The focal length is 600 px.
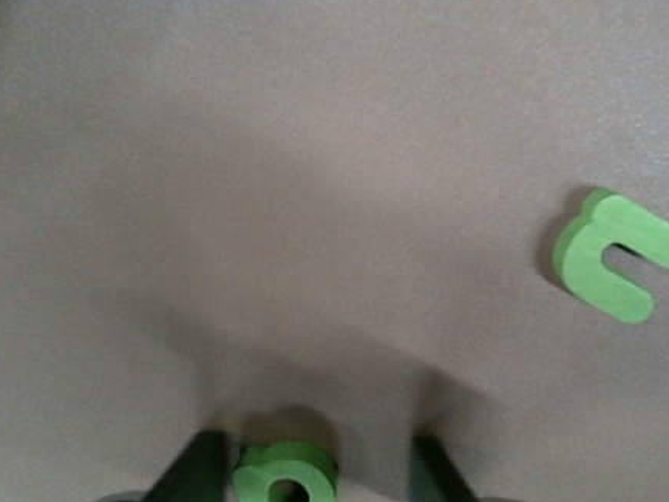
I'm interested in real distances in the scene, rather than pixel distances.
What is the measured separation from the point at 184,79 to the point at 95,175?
0.03 meters

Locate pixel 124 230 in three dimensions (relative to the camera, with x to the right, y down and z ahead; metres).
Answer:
(-0.048, -0.005, 0.139)

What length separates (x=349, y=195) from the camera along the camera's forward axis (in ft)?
0.44

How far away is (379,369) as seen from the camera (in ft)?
0.47

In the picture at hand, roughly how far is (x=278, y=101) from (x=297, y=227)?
0.03m

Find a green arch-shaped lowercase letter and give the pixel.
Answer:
(584, 260)

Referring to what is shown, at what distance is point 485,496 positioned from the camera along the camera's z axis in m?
0.15

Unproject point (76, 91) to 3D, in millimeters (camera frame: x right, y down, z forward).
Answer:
(-56, -34, 131)

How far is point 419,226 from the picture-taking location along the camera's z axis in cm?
13.4

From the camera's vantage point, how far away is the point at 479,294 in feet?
0.45

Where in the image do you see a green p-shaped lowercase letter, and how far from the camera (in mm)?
(283, 499), 152 mm

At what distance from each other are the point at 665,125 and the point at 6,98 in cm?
14.2

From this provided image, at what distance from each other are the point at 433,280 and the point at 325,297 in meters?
0.03

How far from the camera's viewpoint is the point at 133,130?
0.13 meters

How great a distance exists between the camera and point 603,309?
128 mm

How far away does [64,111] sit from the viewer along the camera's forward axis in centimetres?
13.2
